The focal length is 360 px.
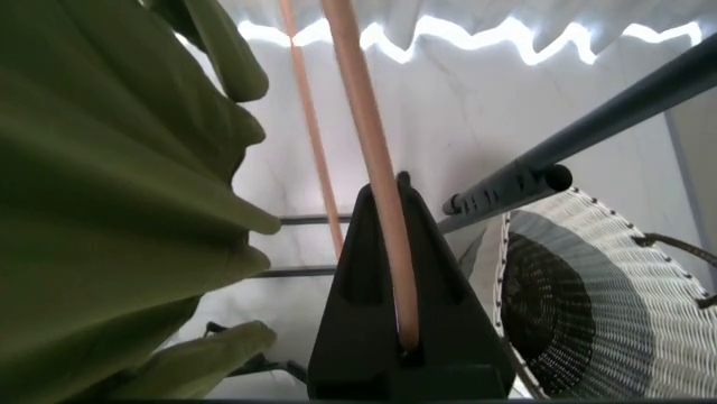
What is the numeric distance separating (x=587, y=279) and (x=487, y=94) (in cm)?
60.3

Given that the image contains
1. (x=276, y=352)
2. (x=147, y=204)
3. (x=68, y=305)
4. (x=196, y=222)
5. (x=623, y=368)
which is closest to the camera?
(x=68, y=305)

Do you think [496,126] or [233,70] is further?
[496,126]

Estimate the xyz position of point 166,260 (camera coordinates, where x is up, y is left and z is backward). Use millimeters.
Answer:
(-54, 169, -325)

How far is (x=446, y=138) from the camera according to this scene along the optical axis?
1.089 m

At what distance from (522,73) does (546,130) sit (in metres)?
0.198

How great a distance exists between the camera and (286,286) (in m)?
1.008

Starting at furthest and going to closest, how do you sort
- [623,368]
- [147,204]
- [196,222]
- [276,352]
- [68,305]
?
[276,352] > [623,368] > [196,222] > [147,204] > [68,305]

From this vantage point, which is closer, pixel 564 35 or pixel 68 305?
pixel 68 305

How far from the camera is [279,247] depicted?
102.4cm

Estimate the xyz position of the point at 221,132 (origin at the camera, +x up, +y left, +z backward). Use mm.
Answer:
(75, 145, -397)

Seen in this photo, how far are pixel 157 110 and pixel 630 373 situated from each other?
3.117 ft

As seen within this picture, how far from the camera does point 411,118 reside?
1.096 metres

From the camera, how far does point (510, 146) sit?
42.88 inches

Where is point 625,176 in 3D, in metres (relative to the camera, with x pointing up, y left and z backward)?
(0.074, -0.828, -1.080)

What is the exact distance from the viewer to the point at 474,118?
1.102 meters

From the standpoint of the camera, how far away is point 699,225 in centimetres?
105.7

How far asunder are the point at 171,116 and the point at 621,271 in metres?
0.824

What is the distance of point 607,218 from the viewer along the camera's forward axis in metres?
0.616

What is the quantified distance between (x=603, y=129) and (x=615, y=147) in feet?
3.593

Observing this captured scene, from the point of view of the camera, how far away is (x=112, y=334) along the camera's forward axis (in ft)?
0.896

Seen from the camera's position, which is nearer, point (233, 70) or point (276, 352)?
point (233, 70)

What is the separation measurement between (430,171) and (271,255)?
0.521 meters
